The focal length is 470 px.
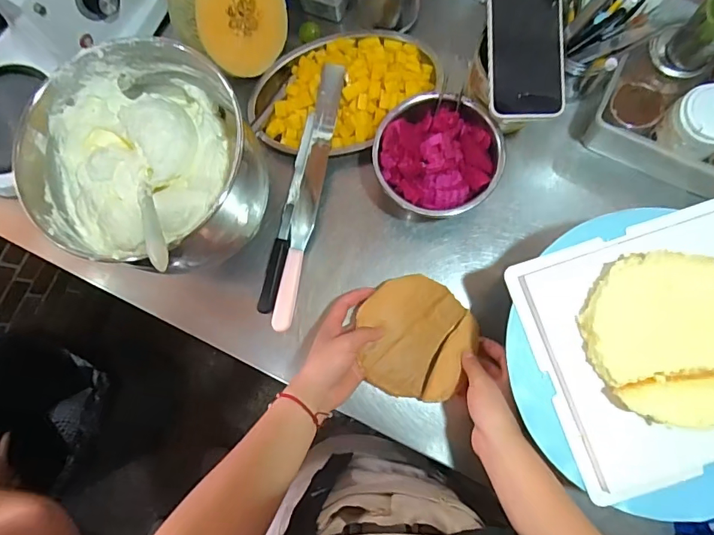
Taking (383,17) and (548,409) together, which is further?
(383,17)

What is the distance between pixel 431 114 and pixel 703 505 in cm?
50.1

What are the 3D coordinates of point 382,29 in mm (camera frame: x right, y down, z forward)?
(36, -334, 661)

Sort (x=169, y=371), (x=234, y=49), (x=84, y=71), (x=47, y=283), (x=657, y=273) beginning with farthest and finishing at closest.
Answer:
1. (x=169, y=371)
2. (x=47, y=283)
3. (x=234, y=49)
4. (x=84, y=71)
5. (x=657, y=273)

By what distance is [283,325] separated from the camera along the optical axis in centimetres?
62.1

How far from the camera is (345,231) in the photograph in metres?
0.645

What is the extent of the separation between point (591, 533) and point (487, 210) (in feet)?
1.292

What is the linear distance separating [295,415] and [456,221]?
1.110 feet

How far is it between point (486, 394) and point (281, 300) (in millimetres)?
281

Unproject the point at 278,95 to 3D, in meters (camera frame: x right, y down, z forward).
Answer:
(-0.109, -0.241, 0.660)

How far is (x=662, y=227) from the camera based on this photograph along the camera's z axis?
1.554 feet

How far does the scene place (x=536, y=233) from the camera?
0.628 metres

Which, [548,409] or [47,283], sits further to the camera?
[47,283]

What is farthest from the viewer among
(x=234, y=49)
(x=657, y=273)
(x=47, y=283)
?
(x=47, y=283)

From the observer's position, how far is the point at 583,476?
44.7 cm

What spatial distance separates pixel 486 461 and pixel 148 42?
548mm

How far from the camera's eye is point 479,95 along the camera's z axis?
592 millimetres

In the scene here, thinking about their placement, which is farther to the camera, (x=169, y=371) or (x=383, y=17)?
(x=169, y=371)

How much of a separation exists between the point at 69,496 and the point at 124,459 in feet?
1.478

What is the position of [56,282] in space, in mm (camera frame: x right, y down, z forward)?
(-741, 36, 1163)

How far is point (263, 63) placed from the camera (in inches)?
26.10

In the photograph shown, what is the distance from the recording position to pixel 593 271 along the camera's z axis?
472 mm

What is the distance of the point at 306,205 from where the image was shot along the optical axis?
0.635 m
